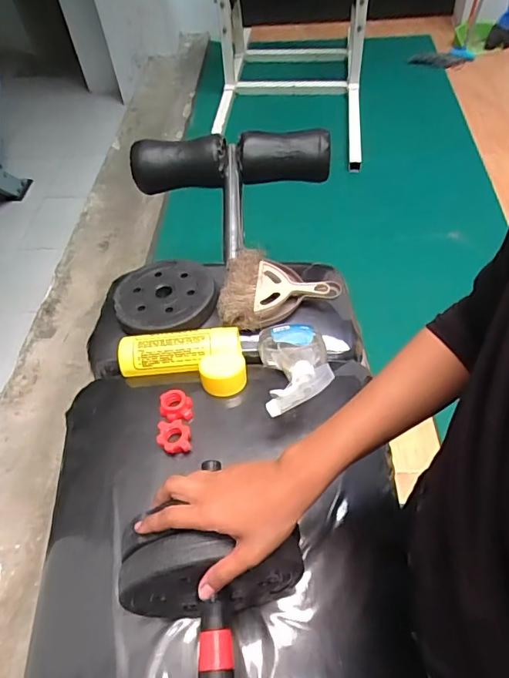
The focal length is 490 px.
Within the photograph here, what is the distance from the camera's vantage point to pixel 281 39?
93.58 inches

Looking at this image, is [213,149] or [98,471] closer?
[98,471]

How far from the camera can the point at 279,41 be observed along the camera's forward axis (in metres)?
2.37

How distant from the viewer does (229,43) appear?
7.574 ft

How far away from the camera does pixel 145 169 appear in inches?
47.15

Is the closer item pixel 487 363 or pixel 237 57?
pixel 487 363

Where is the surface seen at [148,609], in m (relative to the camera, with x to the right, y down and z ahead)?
(-0.104, 0.264, 0.477)

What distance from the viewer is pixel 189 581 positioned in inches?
17.11

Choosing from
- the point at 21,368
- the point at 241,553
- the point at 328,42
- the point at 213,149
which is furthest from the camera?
the point at 328,42

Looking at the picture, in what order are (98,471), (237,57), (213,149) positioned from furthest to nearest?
(237,57) → (213,149) → (98,471)

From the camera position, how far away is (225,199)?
1.22 m

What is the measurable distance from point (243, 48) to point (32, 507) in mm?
2256

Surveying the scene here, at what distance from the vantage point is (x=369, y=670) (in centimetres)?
50.0

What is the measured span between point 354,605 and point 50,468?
97.7 centimetres

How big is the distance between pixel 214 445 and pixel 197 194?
3.280 feet

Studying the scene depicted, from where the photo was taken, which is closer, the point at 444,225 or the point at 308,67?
the point at 444,225

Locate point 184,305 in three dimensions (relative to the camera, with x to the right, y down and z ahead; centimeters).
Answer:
(-11.2, -5.4, 78.3)

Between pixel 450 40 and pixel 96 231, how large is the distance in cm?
179.8

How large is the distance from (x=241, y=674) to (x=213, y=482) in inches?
9.18

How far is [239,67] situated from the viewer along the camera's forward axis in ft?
8.53

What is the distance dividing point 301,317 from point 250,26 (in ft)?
6.57

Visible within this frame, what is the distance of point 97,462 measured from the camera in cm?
64.7

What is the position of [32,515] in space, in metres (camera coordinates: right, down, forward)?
(-0.538, 0.429, 1.185)
